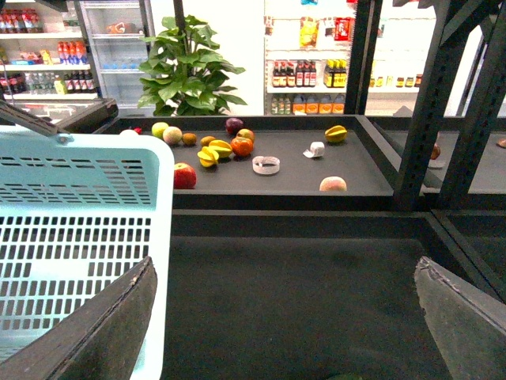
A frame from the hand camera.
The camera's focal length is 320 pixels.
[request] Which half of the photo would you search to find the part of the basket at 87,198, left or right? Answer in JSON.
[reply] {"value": "left"}
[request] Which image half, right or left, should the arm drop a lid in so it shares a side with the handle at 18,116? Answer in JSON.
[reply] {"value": "left"}
